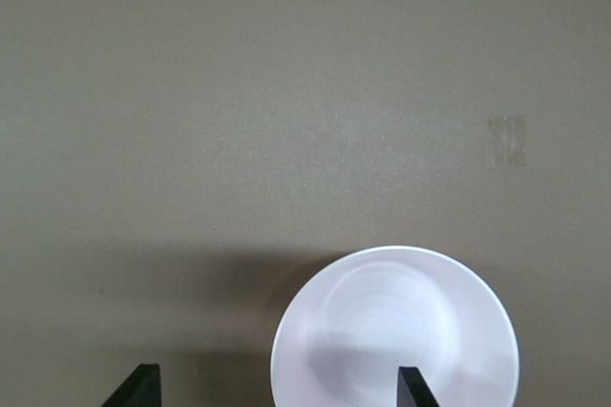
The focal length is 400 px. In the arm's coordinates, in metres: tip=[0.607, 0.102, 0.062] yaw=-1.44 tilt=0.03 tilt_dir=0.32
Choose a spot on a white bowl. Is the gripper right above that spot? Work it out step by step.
White bowl: pixel (388, 308)
Where the gripper would land: (285, 341)
Error right in the image ~ 0.058 m
Error up in the image ~ 0.006 m
Image right, in the arm's axes = (cos(yaw), sin(yaw)) = (cos(-1.44), sin(-1.44)) = (0.130, -0.991)
Image up, in the arm's axes = (-sin(yaw), cos(yaw)) = (0.991, 0.130)
Move = error right * image right + error up * image up = 0.058 * (0.130, -0.991) + 0.006 * (0.991, 0.130) = (0.013, -0.057) m
Target = tip + move = (0.607, 0.102) + (0.013, -0.057) = (0.620, 0.045) m
Length of the move = sqrt(0.013**2 + (-0.057)**2) = 0.058 m
Lined up (within 0.02 m)? 0.058 >= 0.02, so no
